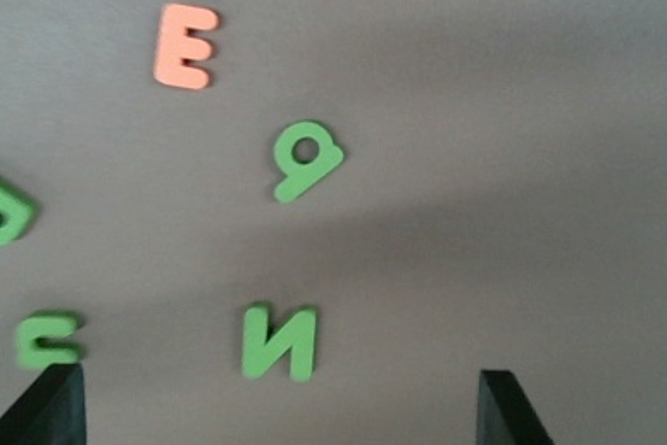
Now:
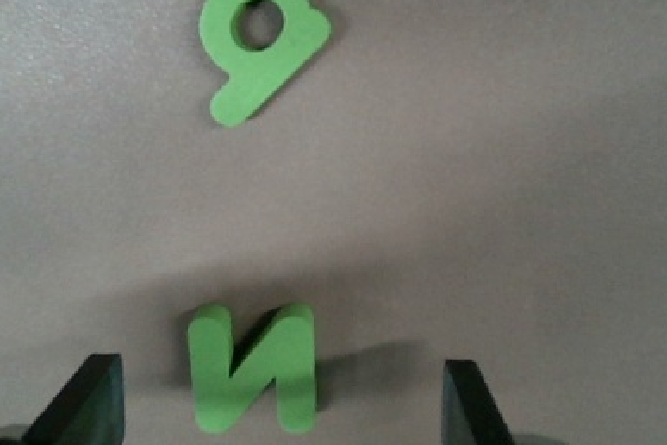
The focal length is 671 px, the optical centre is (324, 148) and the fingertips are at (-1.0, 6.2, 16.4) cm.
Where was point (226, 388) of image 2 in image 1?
[261, 352]
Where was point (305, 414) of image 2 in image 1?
[307, 370]
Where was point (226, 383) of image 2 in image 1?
[261, 349]
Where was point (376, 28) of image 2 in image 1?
[368, 156]
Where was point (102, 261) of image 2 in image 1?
[197, 272]
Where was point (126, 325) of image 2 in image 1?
[207, 311]
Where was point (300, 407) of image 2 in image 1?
[304, 366]
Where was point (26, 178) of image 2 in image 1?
[161, 221]
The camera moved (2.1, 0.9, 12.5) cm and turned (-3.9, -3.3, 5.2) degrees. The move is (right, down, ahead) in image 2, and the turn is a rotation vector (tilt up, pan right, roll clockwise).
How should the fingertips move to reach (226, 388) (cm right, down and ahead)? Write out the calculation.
Same point in image 1: (261, 352)
Lens distortion: small
Without the rotation = (261, 352) rotated by (3.9, 3.3, -5.2) degrees = (317, 306)
Parallax in x = 317 - 226 = 91 px
Pixels from centre = 317 - 324 = -7 px
Depth = (focal length * move right - pixels from centre * move ahead) / parallax = (671 * 2.1 - (-7) * 12.5) / 91 = (1409.1 - (-87.5)) / 91 = 1496.6 / 91 = 16.4 cm
Right of the camera = (x - centre x) * depth / focal length = (226 - 324) * 16.4 / 671 = -2.4 cm
Down from the camera = (y - centre y) * depth / focal length = (388 - 148) * 16.4 / 671 = 5.9 cm
Offset = (right, down, depth) - fingertips = (-2.4, 5.9, 16.4) - (-1.0, 6.2, 16.4) = (-1.4, -0.3, 0.0) cm
Would the fingertips close on that exact spot? yes
